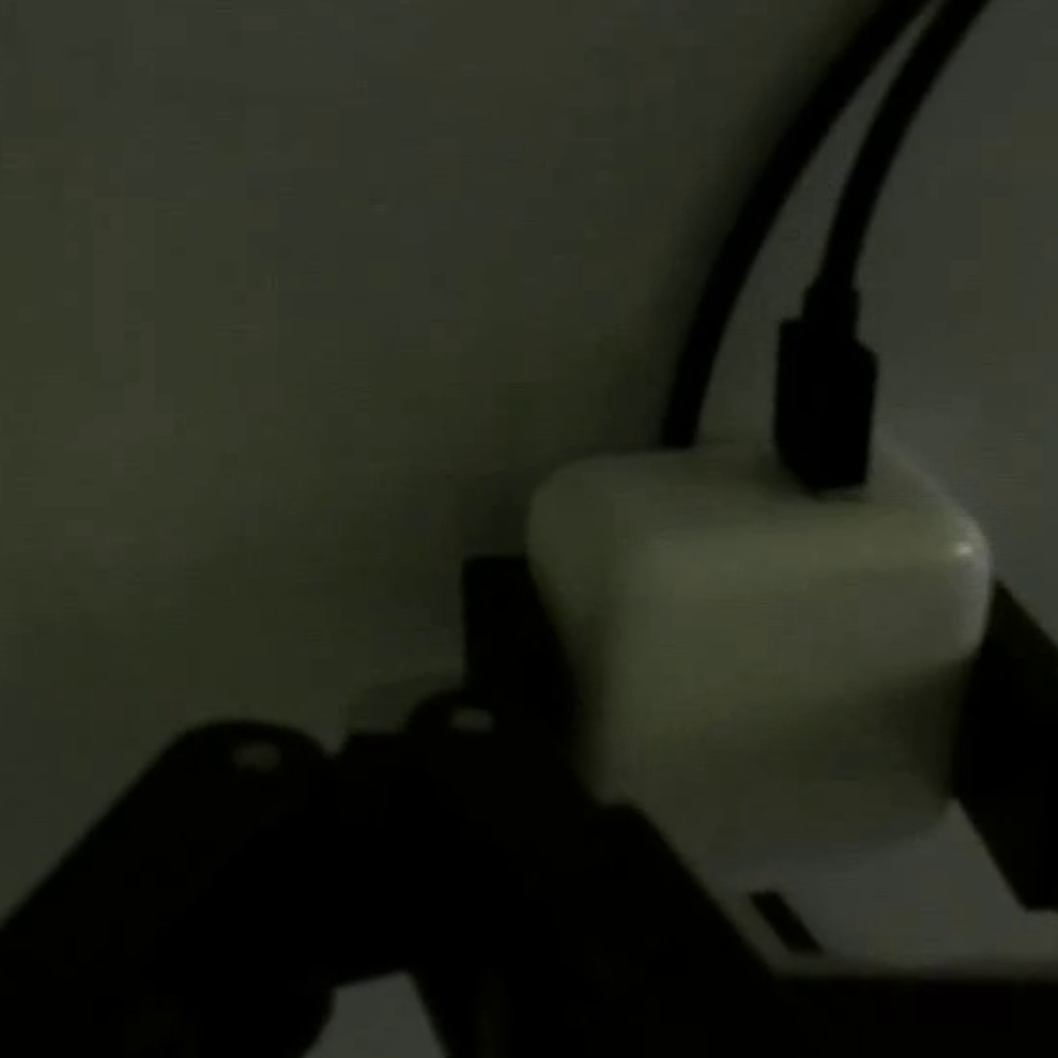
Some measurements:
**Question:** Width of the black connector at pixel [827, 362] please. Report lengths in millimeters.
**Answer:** 10 millimetres

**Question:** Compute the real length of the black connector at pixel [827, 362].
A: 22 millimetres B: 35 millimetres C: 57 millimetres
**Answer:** A

